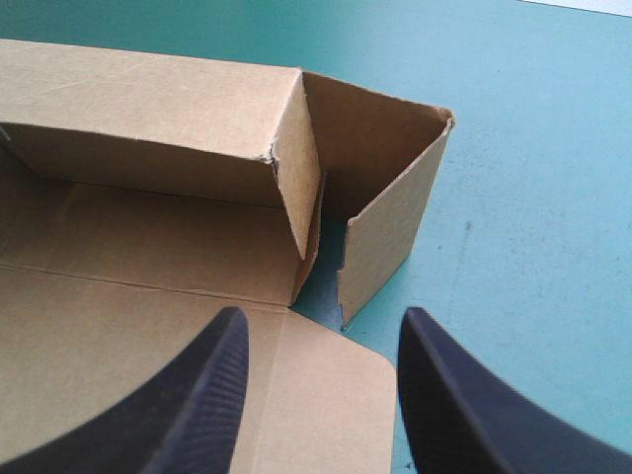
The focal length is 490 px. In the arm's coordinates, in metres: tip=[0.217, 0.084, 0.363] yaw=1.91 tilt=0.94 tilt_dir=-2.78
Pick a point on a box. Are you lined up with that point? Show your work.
Box: pixel (393, 232)
Spot straight below the gripper: (322, 468)
Gap right in the image ≈ 0.051 m
Gap up in the image ≈ 0.142 m
Image right, in the arm's axes = (cos(yaw), sin(yaw)) = (cos(1.91), sin(1.91)) = (-0.333, 0.943)
Image up, in the arm's axes = (-sin(yaw), cos(yaw)) = (-0.943, -0.333)
Move = gap right * image right + gap up * image up = 0.051 * (-0.333, 0.943) + 0.142 * (-0.943, -0.333) = (-0.151, 0.001) m
New position = tip + move = (0.217, 0.084) + (-0.151, 0.001) = (0.066, 0.085) m
Distance to move = sqrt((-0.151)^2 + 0.001^2) = 0.151 m
Lined up (within 0.02 m)? 0.151 >= 0.02, so no
